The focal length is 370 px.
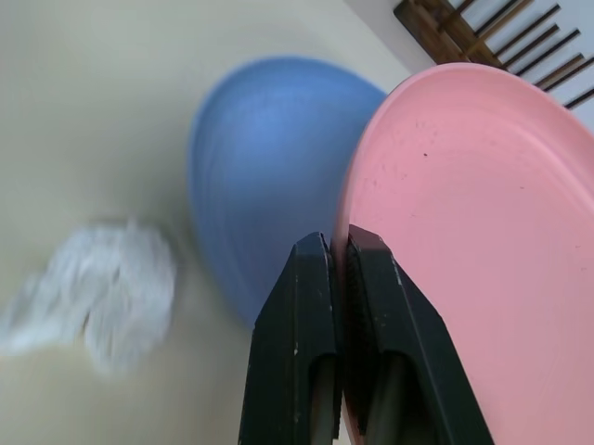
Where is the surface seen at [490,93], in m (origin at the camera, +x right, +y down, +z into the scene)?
(0.086, -0.056, 0.159)

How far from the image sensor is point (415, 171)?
0.140m

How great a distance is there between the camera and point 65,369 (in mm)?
123

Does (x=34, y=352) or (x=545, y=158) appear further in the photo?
(x=545, y=158)

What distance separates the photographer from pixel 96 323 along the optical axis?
0.132m

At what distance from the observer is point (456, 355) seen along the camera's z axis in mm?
61

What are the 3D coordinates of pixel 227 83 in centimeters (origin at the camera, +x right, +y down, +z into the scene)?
(-3.5, -7.5, 19.8)

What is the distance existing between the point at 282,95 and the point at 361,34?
207 millimetres

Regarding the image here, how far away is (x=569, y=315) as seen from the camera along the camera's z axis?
0.155m

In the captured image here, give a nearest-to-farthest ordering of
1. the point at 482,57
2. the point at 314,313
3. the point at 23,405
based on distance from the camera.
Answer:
the point at 314,313
the point at 23,405
the point at 482,57

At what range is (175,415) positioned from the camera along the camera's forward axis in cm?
13.4

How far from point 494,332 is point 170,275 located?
12.5cm

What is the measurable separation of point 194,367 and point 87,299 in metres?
0.047

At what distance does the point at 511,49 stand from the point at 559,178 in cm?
40.3

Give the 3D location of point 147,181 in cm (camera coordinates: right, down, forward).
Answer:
(-6.6, -1.8, 16.7)

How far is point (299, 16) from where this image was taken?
12.35 inches

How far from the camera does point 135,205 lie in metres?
0.159

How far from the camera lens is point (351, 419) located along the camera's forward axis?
70 mm

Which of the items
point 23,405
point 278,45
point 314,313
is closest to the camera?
point 314,313

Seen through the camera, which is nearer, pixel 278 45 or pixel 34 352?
pixel 34 352

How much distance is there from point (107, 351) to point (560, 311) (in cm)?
18.0

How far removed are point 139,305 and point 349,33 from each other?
322mm

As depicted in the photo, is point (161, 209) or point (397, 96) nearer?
point (397, 96)
